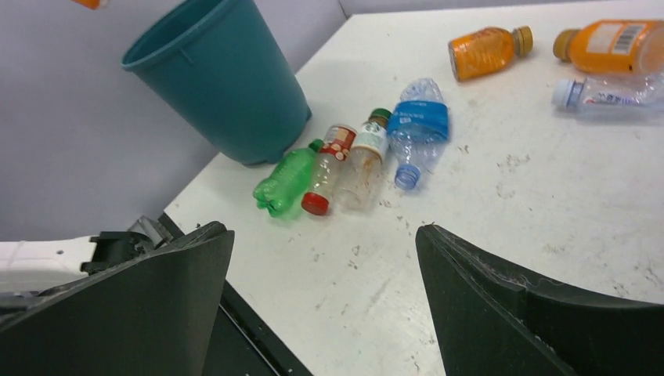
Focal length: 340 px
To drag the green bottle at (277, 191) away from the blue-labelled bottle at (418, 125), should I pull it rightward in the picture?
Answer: no
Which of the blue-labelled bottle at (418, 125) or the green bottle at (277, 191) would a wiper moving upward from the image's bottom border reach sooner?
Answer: the green bottle
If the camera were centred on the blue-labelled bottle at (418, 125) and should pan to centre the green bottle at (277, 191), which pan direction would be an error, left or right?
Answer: right
